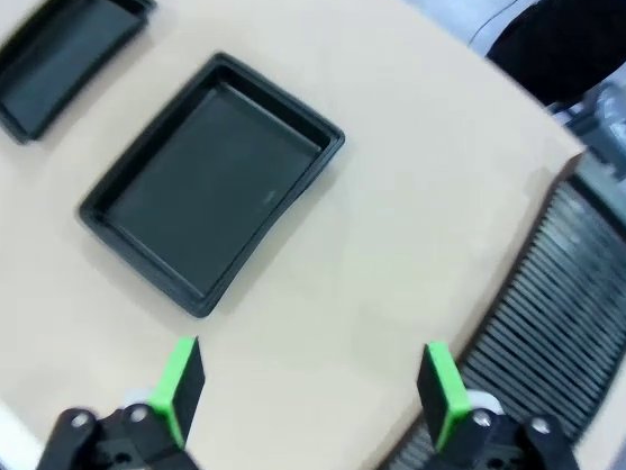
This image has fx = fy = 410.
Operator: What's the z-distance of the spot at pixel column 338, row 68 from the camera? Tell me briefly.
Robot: The spot at pixel column 338, row 68 sits about 14.5 inches away.
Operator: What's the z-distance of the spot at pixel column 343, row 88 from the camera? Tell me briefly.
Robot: The spot at pixel column 343, row 88 sits about 14.4 inches away.
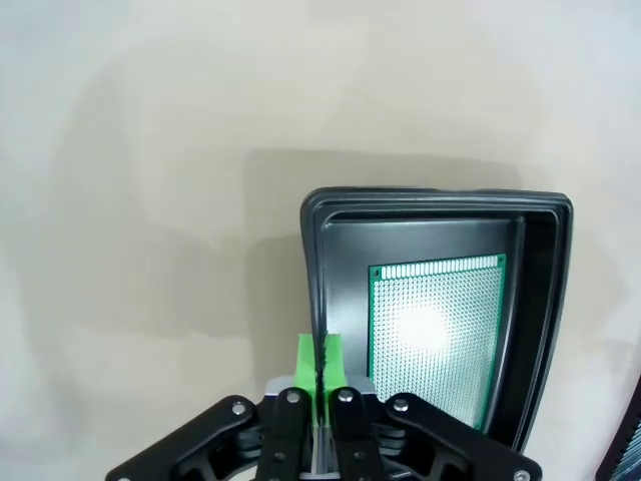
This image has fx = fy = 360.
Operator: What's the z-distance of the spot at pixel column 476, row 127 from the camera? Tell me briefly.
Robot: The spot at pixel column 476, row 127 sits about 6.6 inches away.
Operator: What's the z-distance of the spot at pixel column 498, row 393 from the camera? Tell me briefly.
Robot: The spot at pixel column 498, row 393 sits about 7.3 inches away.
